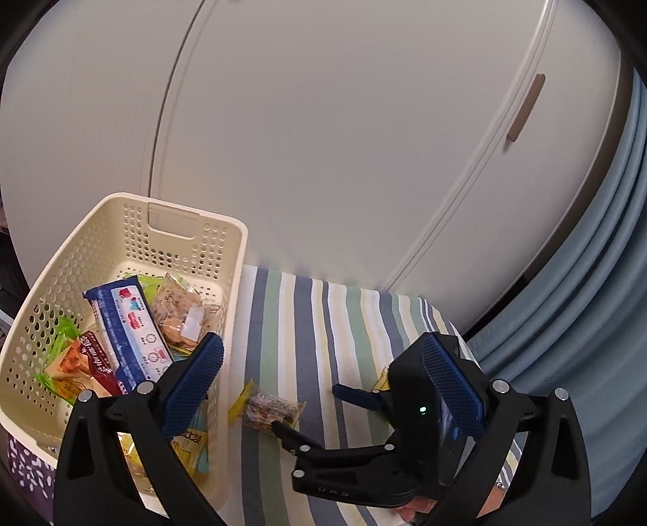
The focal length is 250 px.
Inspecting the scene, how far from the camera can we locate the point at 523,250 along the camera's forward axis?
19.32 inches

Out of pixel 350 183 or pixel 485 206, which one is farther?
pixel 485 206

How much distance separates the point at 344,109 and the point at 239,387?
13.28 inches

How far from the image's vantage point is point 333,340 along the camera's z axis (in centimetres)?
34.8

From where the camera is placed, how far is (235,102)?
8.83 inches

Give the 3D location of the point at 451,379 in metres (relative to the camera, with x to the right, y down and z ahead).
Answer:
(0.051, 0.044, 0.080)

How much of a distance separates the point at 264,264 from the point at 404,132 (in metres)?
0.282

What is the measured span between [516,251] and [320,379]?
1.845 feet

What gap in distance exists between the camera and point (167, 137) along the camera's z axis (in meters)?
0.231

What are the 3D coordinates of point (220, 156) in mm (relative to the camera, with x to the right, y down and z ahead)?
(-122, -132, 265)

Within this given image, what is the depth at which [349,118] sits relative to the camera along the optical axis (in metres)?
0.260

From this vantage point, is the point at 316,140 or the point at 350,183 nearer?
the point at 316,140

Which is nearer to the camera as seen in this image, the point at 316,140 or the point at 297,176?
the point at 316,140

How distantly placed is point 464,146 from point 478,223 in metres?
0.169

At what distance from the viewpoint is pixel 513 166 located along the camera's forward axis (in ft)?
1.069

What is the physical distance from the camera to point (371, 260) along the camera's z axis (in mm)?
422

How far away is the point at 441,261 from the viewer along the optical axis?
456 mm

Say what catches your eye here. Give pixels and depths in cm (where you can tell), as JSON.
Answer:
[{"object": "cream perforated basket", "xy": [190, 236], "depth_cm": 27.8}, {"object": "blue curtain", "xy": [599, 283]}]
